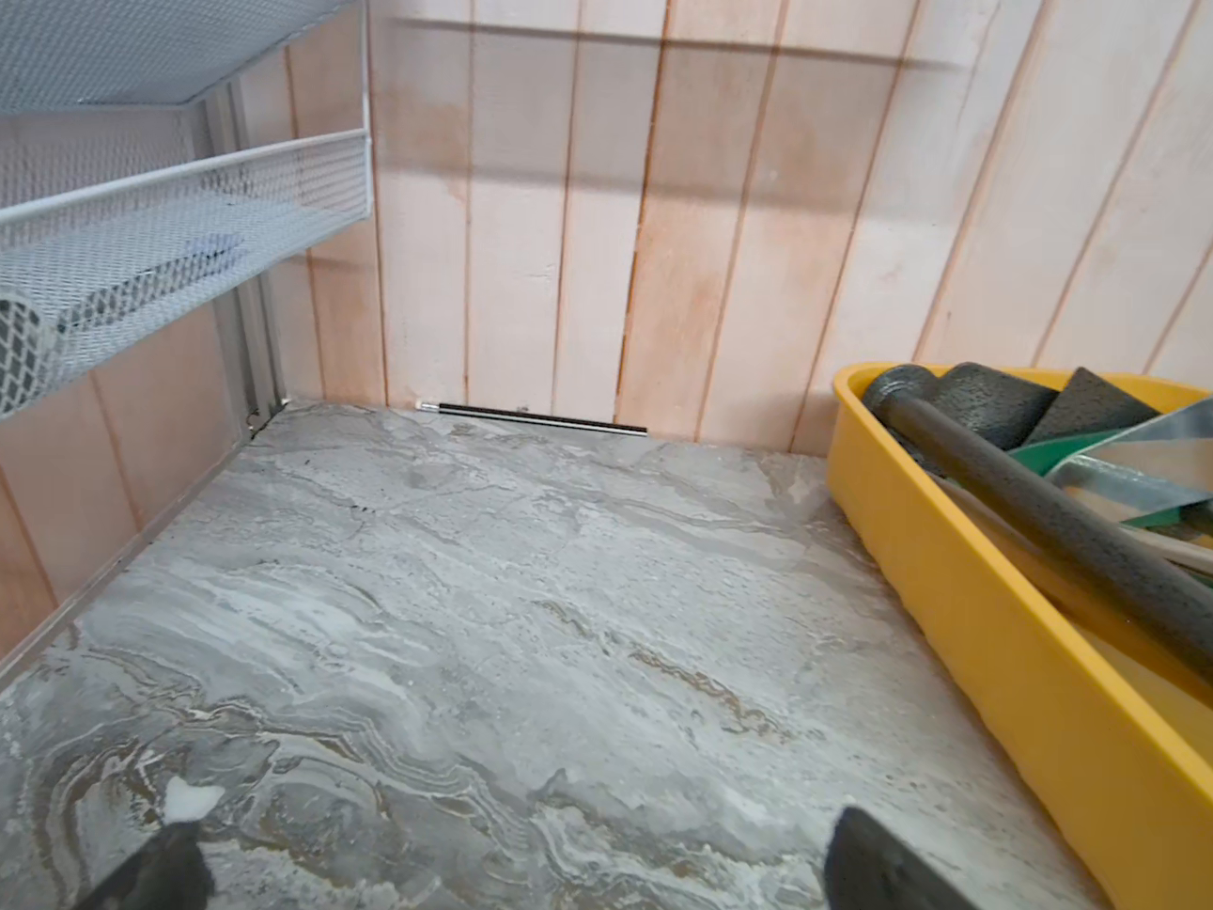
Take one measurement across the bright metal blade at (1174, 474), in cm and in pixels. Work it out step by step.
Physical span ~ 5.1 cm
Endpoints: (1154, 418), (1186, 506)
Span in the image = sqrt((1186 - 1154)**2 + (506 - 418)**2) = 94 px
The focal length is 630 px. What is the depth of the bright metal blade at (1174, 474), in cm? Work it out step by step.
Depth = focal length * physical span / span in the image = 630 * 5.1 / 94 = 34.2 cm
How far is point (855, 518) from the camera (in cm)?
35.7
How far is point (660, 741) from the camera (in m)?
0.254
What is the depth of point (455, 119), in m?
0.426
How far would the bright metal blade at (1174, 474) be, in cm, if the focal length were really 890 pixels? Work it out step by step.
Depth = focal length * physical span / span in the image = 890 * 5.1 / 94 = 48.3 cm
